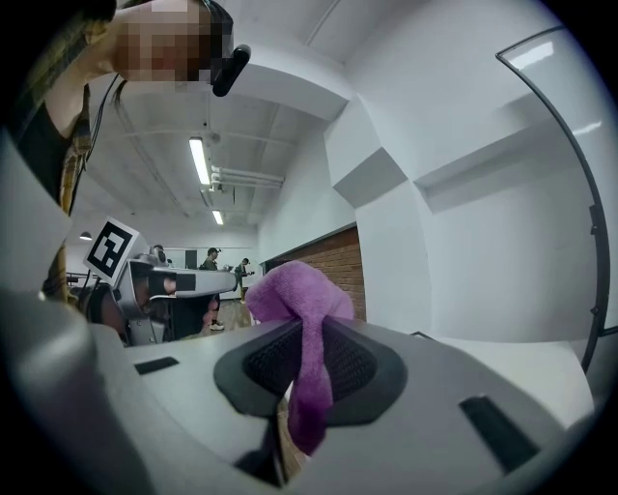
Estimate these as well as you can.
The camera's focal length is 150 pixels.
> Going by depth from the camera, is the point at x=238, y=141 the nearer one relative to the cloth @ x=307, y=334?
no
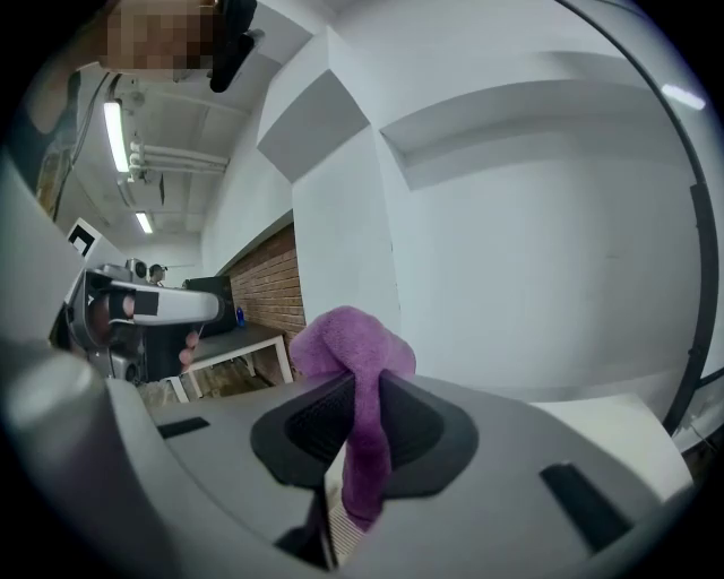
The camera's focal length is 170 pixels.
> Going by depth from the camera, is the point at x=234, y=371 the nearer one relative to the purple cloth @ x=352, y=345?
no
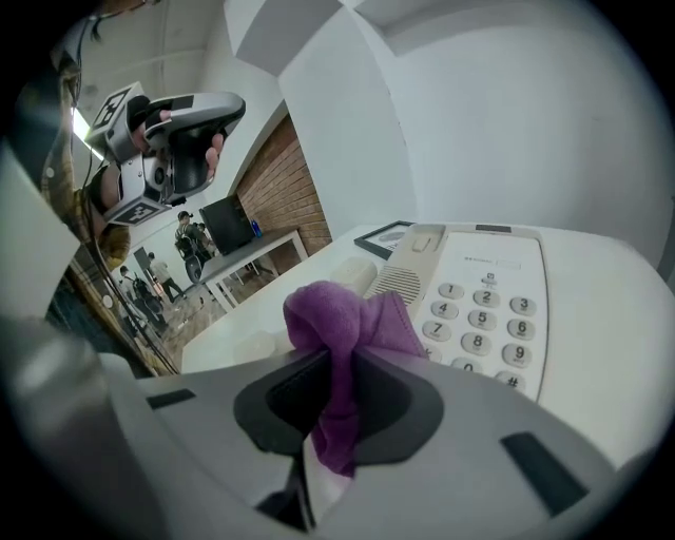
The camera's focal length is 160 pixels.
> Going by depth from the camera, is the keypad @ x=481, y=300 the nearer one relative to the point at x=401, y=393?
no
